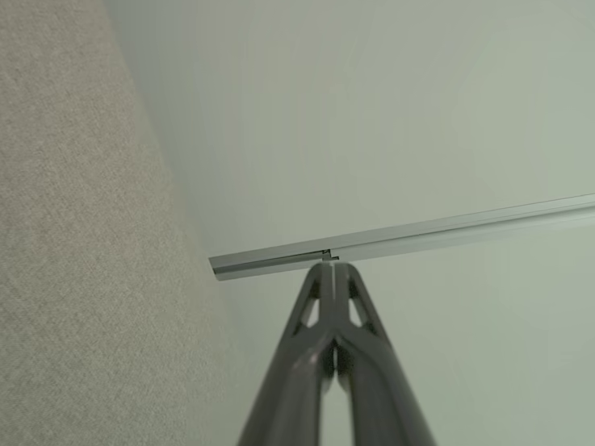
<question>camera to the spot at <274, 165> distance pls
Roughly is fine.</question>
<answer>about 0.72 metres</answer>
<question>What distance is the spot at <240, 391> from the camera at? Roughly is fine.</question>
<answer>about 0.47 metres</answer>
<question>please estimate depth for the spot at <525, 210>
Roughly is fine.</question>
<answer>about 0.74 metres</answer>
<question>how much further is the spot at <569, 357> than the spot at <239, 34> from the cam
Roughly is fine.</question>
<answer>about 0.30 metres</answer>
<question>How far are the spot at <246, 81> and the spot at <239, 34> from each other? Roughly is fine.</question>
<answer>about 0.07 metres</answer>
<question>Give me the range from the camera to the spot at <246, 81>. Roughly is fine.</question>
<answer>about 0.65 metres</answer>
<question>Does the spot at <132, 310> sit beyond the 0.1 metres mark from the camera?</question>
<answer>yes</answer>
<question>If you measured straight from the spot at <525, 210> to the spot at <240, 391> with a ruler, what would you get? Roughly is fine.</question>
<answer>about 0.63 metres</answer>
